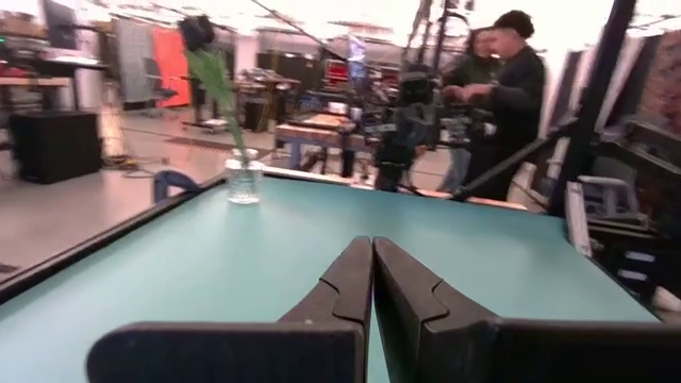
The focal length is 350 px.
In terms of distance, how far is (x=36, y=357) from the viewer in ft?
0.925

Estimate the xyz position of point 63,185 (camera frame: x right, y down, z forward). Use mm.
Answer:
(-2368, -76, 2891)

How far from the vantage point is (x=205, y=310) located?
14.28 inches

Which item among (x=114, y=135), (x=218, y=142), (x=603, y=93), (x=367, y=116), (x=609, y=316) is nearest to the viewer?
(x=609, y=316)

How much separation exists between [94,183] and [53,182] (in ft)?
0.914

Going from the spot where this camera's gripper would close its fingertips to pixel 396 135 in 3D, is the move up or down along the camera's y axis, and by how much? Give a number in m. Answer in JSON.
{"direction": "up", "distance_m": 0.116}

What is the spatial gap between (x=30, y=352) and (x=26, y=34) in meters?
4.104

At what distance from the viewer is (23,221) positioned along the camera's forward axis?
223.2 cm

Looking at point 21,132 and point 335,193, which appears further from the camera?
point 21,132

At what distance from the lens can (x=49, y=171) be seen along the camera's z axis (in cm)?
282.2

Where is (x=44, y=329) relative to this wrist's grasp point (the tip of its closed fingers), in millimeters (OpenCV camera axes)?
(-282, 104, 202)

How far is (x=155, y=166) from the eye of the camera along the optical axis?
364.4 cm

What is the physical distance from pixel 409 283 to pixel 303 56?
4.874 m

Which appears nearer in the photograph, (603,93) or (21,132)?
(603,93)

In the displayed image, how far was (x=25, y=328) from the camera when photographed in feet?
1.021

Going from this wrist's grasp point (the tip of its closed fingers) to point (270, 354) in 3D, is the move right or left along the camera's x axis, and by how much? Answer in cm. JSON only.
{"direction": "left", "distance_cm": 1.8}

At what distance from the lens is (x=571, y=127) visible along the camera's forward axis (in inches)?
26.23

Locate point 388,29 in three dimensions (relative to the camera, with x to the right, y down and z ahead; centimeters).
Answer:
(57.5, -205.9, 427.5)

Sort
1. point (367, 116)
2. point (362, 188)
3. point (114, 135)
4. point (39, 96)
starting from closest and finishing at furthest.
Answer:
point (367, 116) < point (362, 188) < point (39, 96) < point (114, 135)

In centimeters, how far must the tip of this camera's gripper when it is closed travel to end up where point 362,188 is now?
71.1

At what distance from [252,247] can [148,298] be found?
160mm

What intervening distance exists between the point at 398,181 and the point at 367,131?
219 millimetres

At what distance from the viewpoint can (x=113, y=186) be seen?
3.011 metres

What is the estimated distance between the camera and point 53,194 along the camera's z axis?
270.4 centimetres

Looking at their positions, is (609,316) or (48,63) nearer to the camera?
(609,316)

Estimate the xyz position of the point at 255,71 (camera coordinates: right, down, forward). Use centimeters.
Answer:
(-119.8, -169.6, 474.9)

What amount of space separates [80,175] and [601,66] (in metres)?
3.777
